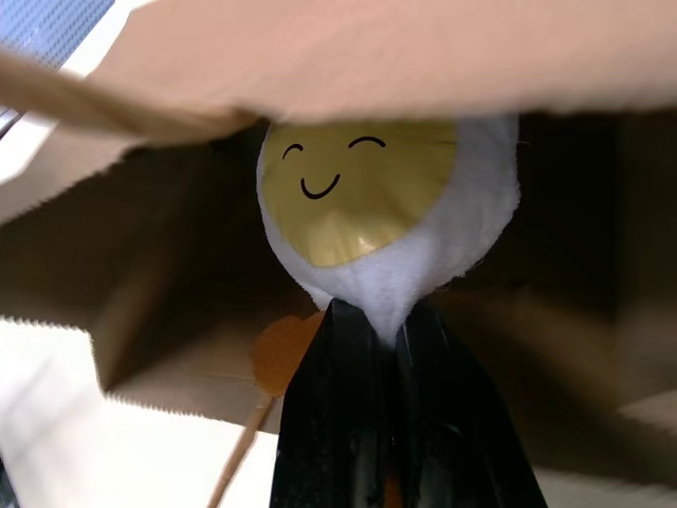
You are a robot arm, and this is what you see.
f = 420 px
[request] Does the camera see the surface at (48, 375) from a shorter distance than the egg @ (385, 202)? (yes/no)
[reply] No.
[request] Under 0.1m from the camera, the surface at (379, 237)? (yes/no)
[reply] Yes.
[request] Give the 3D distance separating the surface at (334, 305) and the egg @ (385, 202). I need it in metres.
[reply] 0.023m.
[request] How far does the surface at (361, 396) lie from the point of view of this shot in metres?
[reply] 0.064m.
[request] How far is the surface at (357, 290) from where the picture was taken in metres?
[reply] 0.082m.
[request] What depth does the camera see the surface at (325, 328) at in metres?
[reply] 0.076m.
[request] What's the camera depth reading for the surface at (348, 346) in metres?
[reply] 0.071m.
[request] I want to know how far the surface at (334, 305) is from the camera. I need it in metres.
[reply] 0.084m.
